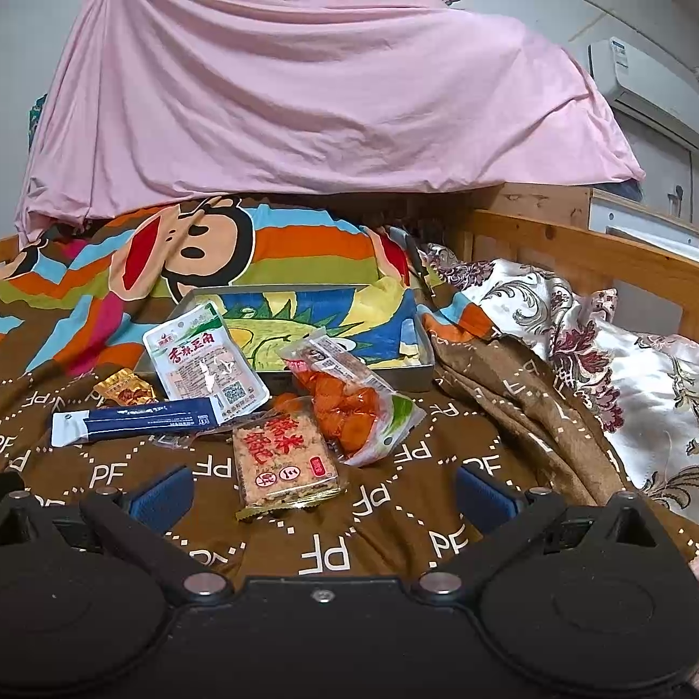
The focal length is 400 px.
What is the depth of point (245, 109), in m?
0.791
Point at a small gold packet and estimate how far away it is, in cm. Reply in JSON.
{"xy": [126, 389], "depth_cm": 41.3}
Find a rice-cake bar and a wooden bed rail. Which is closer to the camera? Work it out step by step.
Rice-cake bar: at (284, 456), depth: about 31.4 cm
Wooden bed rail: at (613, 253), depth: about 42.2 cm
Compare the depths: 31.4 < 42.2
Answer: rice-cake bar
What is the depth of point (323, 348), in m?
0.407
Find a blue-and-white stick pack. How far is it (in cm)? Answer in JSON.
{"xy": [135, 422], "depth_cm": 35.2}
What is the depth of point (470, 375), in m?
0.415
